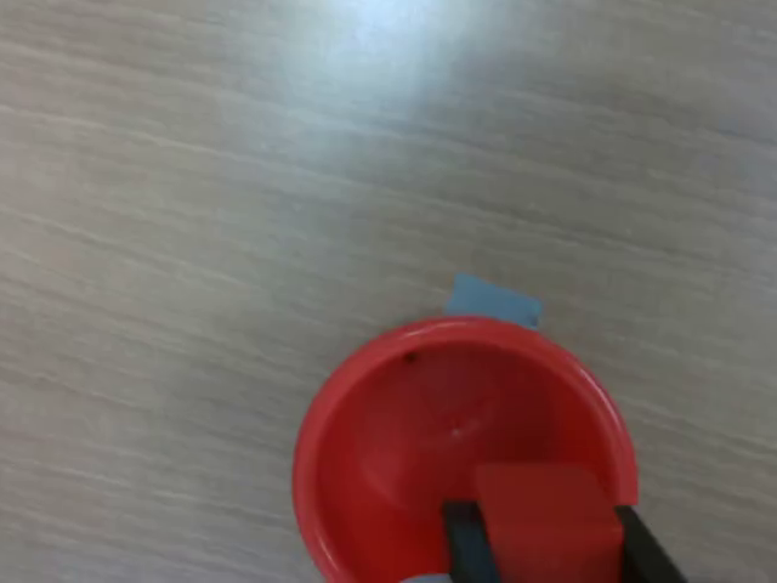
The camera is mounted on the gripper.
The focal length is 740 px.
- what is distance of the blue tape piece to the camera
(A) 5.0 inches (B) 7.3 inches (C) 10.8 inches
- (C) 10.8 inches
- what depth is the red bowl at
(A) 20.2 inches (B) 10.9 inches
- (B) 10.9 inches
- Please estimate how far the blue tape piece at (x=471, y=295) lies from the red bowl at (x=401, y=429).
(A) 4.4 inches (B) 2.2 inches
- (B) 2.2 inches
